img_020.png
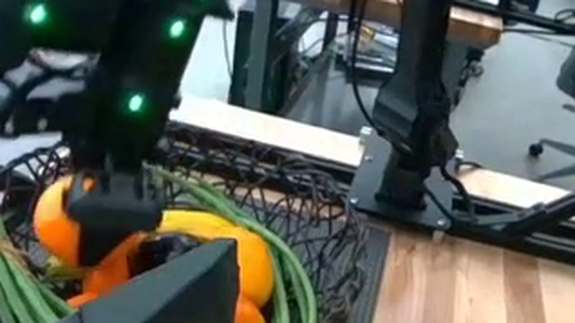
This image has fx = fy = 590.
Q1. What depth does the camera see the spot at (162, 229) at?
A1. Approx. 548 mm.

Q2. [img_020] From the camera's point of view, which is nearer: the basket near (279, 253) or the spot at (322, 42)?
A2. The basket near (279, 253).

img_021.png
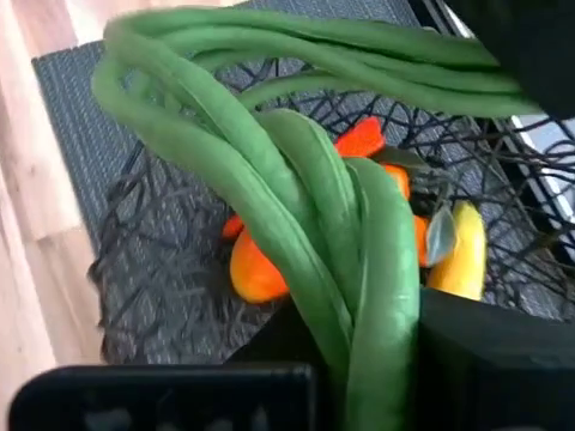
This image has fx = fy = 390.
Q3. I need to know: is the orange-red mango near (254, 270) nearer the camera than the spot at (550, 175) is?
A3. Yes.

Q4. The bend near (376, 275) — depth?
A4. Approx. 71 mm.

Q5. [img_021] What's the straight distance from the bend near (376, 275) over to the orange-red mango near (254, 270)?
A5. Approx. 187 mm.

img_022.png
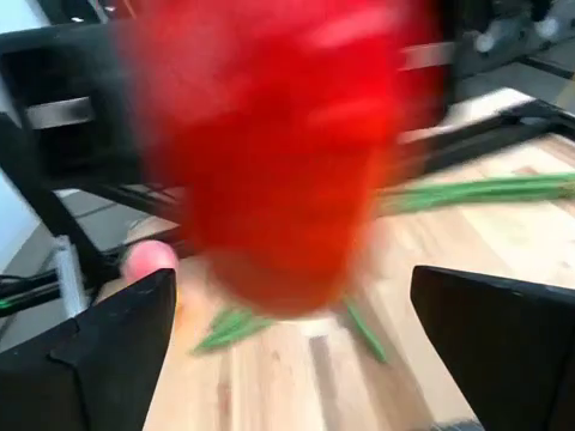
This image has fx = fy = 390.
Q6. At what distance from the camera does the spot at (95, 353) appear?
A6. Approx. 63 mm.

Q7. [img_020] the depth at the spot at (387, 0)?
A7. Approx. 1601 mm.

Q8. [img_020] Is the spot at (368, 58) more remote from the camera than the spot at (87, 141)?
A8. Yes.

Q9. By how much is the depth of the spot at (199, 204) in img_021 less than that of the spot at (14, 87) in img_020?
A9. 71 mm.

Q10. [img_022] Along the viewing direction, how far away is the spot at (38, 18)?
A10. Approx. 2788 mm.

